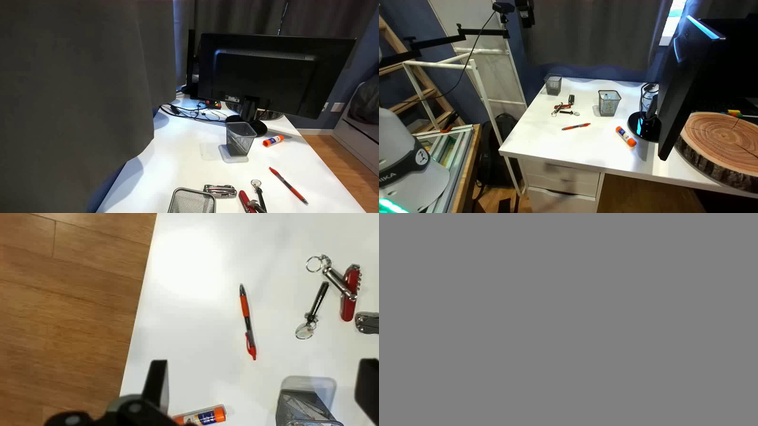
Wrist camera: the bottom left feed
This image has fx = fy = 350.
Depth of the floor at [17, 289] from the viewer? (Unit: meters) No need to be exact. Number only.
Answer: 1.44
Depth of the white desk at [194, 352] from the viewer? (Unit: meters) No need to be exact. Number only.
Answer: 0.63
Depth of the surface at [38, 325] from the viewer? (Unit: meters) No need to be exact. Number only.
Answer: 1.50
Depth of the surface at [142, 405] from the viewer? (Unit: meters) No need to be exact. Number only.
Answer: 0.12
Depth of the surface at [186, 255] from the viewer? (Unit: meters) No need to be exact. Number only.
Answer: 0.56
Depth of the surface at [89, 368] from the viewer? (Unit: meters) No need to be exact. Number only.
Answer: 1.57
